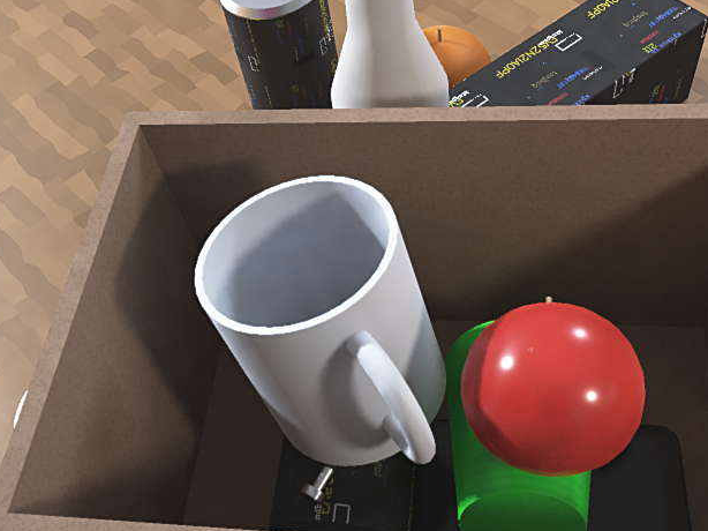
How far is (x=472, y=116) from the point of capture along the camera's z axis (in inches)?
14.24

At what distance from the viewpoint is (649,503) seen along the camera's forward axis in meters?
0.41

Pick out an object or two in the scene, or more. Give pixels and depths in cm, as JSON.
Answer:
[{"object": "can", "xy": [281, 29], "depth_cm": 50.8}, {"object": "mug", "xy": [314, 363], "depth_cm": 30.9}]

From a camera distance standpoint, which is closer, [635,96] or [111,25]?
[635,96]

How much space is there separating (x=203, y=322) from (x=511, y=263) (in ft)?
0.58

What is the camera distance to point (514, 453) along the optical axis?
0.30 m

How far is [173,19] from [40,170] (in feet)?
0.59

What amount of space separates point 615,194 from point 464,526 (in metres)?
0.17

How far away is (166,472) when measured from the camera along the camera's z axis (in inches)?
16.62

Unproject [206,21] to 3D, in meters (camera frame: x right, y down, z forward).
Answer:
(-0.123, -0.203, 0.697)

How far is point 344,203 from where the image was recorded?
353 mm

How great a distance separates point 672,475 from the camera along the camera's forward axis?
1.375 ft

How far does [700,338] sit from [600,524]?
0.426ft

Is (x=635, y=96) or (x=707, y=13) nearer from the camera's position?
(x=635, y=96)

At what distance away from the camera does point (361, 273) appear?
1.271ft

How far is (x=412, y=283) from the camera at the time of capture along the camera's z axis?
13.01 inches

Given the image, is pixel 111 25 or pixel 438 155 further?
pixel 111 25

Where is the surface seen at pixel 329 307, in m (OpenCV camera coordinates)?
(-0.012, 0.021, 0.406)
